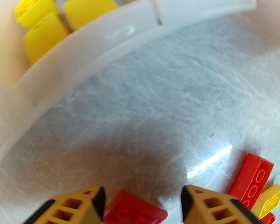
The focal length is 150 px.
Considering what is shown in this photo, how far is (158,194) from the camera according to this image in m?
0.108

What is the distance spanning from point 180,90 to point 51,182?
0.457 ft

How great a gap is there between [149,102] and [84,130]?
0.053 meters

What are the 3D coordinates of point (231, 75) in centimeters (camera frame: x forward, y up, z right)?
(10.7, 3.7, 8.3)

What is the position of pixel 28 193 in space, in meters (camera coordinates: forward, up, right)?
(0.106, -0.084, -0.123)

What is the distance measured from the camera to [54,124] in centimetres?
10.5

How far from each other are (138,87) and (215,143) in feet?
0.252

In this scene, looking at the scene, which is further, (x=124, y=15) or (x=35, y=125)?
(x=35, y=125)

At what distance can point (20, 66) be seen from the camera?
0.230 ft

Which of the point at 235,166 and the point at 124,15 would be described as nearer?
the point at 124,15

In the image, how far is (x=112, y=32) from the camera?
66 millimetres

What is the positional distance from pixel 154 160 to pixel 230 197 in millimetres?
63

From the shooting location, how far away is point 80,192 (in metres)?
0.073

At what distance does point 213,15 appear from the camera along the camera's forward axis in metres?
0.078

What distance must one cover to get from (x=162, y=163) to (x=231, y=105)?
78 millimetres

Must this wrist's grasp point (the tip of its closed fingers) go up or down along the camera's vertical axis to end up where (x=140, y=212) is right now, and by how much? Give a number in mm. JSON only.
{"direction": "down", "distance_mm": 22}

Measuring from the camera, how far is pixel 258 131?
10.9 centimetres

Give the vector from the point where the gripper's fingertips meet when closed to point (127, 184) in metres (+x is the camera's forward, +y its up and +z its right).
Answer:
(0.016, -0.007, -0.004)

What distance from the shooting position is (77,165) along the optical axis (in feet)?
0.349

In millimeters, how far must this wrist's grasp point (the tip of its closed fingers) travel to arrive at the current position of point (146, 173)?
19

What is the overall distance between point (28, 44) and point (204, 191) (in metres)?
0.154

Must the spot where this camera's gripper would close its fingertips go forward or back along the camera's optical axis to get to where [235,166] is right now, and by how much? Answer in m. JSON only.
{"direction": "forward", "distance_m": 0.017}

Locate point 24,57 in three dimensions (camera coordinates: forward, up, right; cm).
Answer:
(7.2, 4.4, -8.3)

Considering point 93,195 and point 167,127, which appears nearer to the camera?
point 93,195

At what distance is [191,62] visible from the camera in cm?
10.6
